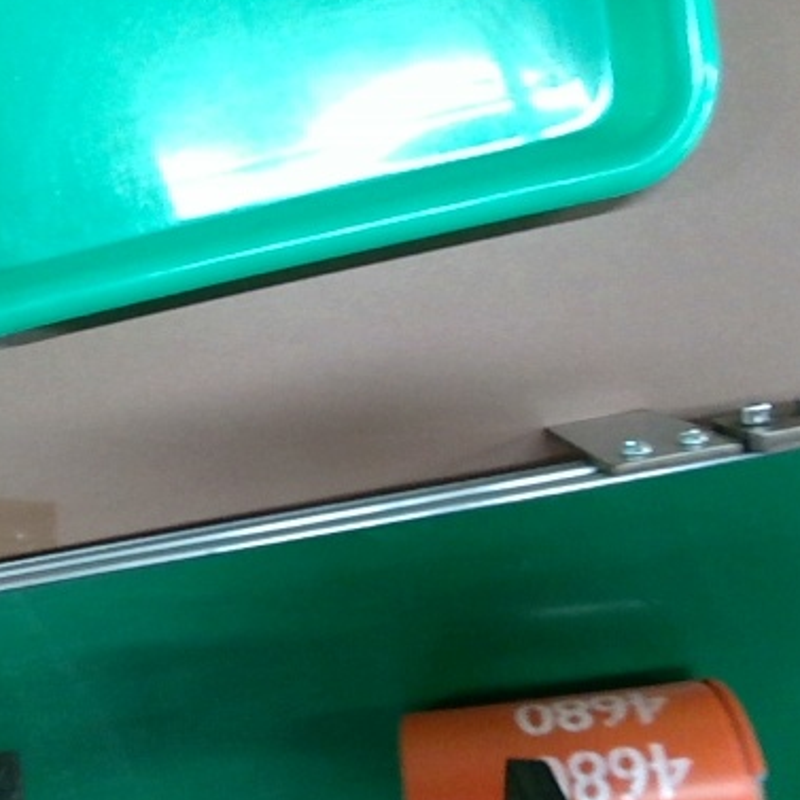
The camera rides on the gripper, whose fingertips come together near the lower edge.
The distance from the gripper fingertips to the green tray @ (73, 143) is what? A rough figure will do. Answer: 205mm
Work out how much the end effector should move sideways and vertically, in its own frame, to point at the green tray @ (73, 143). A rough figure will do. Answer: left by 68mm, then up by 155mm
